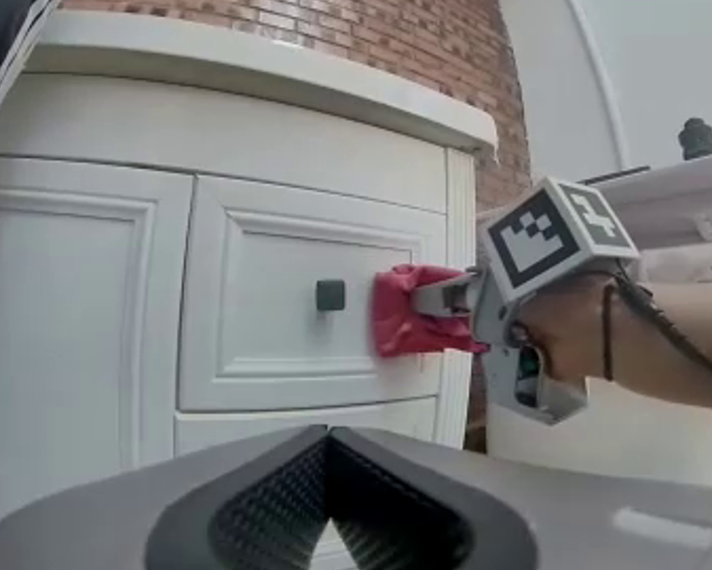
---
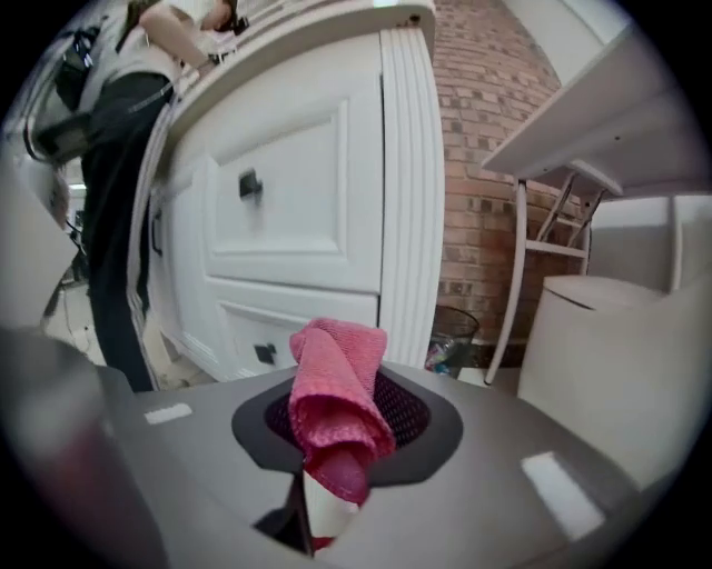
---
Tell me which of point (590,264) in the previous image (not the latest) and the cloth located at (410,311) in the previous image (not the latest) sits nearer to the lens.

point (590,264) in the previous image (not the latest)

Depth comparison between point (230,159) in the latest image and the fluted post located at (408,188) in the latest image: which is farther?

point (230,159) in the latest image

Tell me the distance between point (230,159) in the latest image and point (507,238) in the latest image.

0.773 metres

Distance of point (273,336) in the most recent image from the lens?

0.219 metres

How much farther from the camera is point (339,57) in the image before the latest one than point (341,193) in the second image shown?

0.149 metres

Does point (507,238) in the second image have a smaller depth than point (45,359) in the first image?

no

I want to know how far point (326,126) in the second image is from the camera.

0.135 metres

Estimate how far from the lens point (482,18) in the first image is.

1.169 metres

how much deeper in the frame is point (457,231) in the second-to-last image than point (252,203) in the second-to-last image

0.108 metres

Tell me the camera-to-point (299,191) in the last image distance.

0.162 metres

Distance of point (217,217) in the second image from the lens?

0.208 metres

